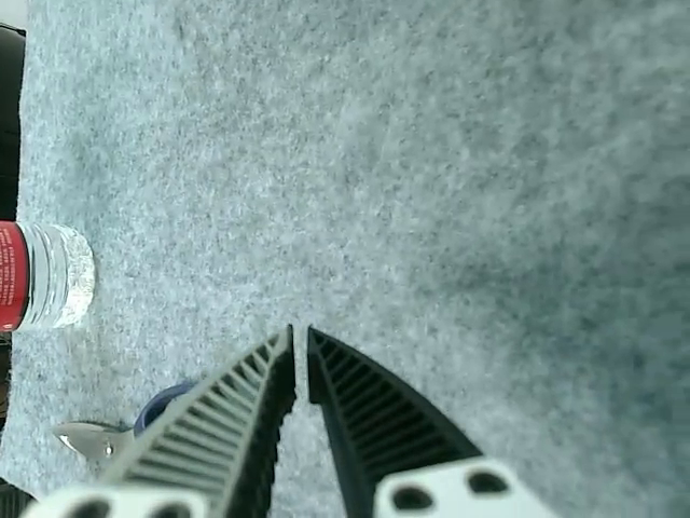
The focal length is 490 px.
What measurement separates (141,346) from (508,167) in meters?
0.175

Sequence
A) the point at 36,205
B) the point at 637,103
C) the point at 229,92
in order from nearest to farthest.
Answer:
1. the point at 637,103
2. the point at 229,92
3. the point at 36,205

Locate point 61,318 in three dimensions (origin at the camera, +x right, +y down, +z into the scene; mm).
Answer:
(-136, 33, 246)

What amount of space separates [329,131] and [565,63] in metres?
0.069

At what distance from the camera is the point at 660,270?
0.343ft

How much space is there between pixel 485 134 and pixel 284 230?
0.234 ft

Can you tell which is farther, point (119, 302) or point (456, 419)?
point (119, 302)

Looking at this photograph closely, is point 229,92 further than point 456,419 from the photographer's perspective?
Yes

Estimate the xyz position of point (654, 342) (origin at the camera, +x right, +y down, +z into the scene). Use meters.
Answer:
(0.068, 0.019, 0.105)

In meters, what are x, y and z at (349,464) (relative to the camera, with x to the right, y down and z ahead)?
(0.003, 0.036, 0.085)

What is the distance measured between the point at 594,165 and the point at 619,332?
3.8cm

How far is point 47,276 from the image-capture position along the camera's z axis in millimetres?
237

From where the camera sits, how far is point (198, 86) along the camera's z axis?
19.3 centimetres

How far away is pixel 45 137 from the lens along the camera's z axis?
0.272 metres

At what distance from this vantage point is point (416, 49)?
14.1 centimetres

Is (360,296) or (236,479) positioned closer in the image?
(236,479)

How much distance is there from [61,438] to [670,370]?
11.18 inches

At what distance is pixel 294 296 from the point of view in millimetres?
162

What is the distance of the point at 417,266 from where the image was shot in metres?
0.138

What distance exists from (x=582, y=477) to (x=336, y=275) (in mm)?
82

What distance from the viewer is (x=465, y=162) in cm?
13.1

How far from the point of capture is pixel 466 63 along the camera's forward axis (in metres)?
0.133

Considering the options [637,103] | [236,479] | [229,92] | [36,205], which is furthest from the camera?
[36,205]
